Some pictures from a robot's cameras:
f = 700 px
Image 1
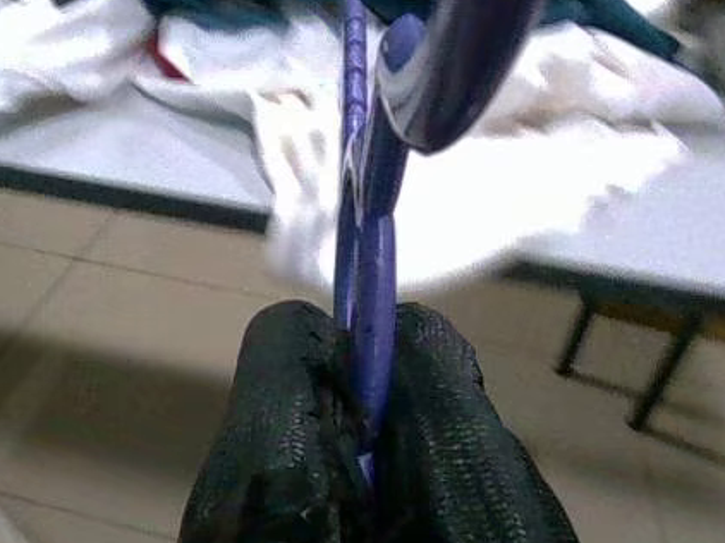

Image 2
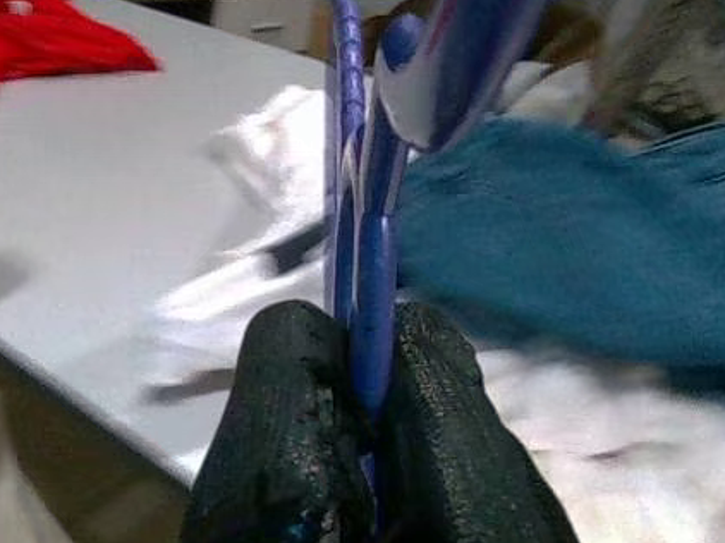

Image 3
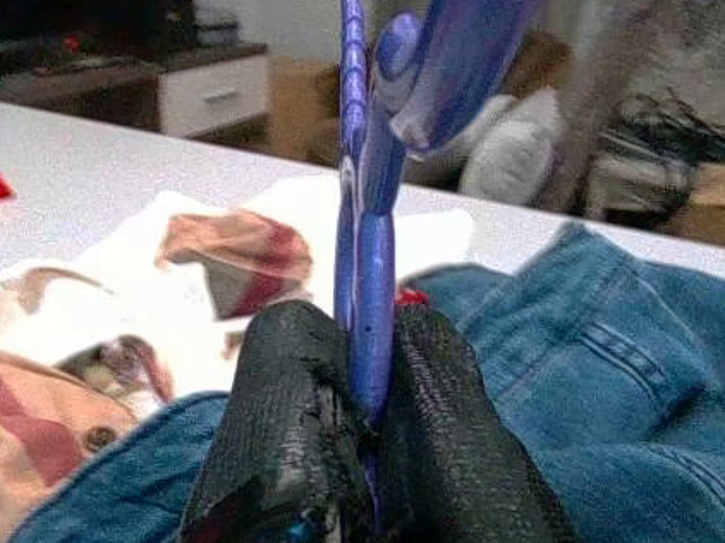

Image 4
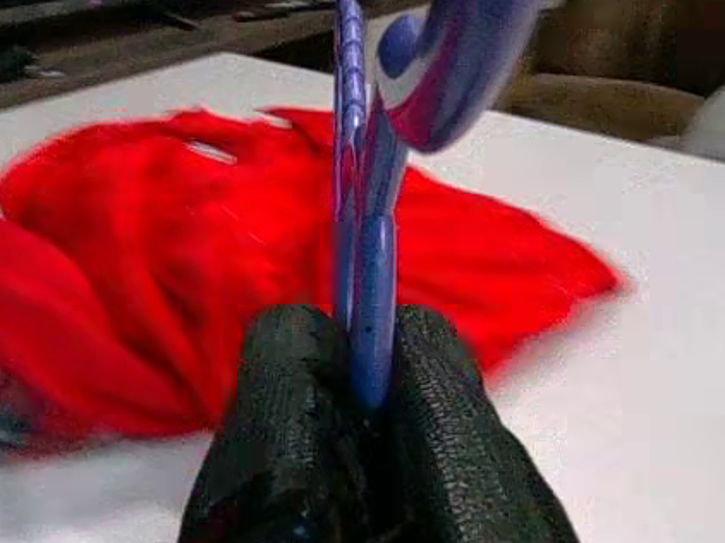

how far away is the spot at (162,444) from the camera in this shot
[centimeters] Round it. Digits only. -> 28
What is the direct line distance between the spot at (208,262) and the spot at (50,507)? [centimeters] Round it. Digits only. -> 11
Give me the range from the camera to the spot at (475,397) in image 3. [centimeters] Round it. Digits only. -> 7
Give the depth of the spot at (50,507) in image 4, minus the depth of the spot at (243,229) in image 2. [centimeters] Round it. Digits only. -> -24
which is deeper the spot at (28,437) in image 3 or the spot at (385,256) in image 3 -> spot at (28,437) in image 3
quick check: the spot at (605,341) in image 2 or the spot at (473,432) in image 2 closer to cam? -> spot at (473,432) in image 2
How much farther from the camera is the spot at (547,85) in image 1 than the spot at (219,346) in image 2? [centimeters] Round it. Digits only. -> 8
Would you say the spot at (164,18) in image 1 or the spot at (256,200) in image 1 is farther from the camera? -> spot at (164,18) in image 1
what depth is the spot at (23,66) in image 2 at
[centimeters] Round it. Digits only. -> 67
